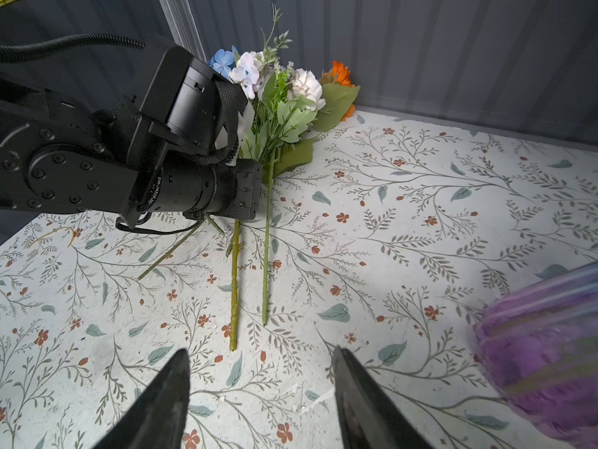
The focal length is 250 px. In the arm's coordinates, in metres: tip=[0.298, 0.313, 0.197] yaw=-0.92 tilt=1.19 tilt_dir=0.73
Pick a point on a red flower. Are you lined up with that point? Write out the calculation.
Red flower: pixel (282, 434)
Going straight down, the gripper lands at: (296, 416)
Error right in the image ≈ -0.013 m
Error up in the image ≈ -0.011 m
Image right, in the arm's axes = (cos(yaw), sin(yaw)) = (cos(-0.92), sin(-0.92)) = (0.606, -0.796)
Image up, in the arm's axes = (-sin(yaw), cos(yaw)) = (0.796, 0.606)
Move = error right × image right + error up × image up = -0.013 × (0.606, -0.796) + (-0.011) × (0.796, 0.606) = (-0.017, 0.004) m
New position = tip + move = (0.298, 0.313) + (-0.017, 0.004) = (0.281, 0.317) m
Distance to move = √((-0.017)² + 0.004²) = 0.017 m
Lined up (within 0.02 m)? 0.017 < 0.02, so yes
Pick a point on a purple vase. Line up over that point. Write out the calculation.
Purple vase: pixel (557, 334)
Going straight down, the gripper lands at: (296, 416)
Error right in the image ≈ 0.190 m
Error up in the image ≈ 0.033 m
Image right, in the arm's axes = (cos(yaw), sin(yaw)) = (cos(-0.92), sin(-0.92)) = (0.606, -0.796)
Image up, in the arm's axes = (-sin(yaw), cos(yaw)) = (0.796, 0.606)
Move = error right × image right + error up × image up = 0.190 × (0.606, -0.796) + 0.033 × (0.796, 0.606) = (0.141, -0.131) m
New position = tip + move = (0.298, 0.313) + (0.141, -0.131) = (0.439, 0.182) m
Distance to move = √(0.141² + (-0.131)²) = 0.192 m
Lined up to begin with (within 0.02 m)? 0.192 ≥ 0.02, so no
